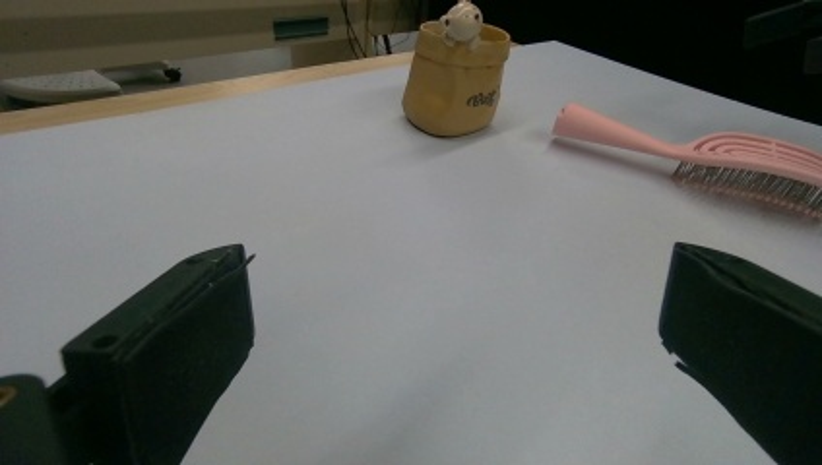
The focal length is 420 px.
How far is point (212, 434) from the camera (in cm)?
15.0
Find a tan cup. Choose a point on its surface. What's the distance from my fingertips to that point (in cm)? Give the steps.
Where the fingertips would meet: at (447, 260), depth ~ 11.4 cm
Tan cup: at (454, 74), depth ~ 32.4 cm
Forward = object depth - fingertip depth = 32.4 - 11.4 = 21.0 cm
Right of the fingertips ~ 2.4 cm
Down from the fingertips ~ -12.9 cm
Total distance = sqrt(forward**2 + right**2 + down**2) = sqrt(21.0**2 + 2.4**2 + (-12.9)**2) = 24.8 cm
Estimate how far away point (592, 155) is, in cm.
36.2
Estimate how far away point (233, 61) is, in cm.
196.5
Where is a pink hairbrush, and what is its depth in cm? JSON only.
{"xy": [743, 165], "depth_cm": 31.1}
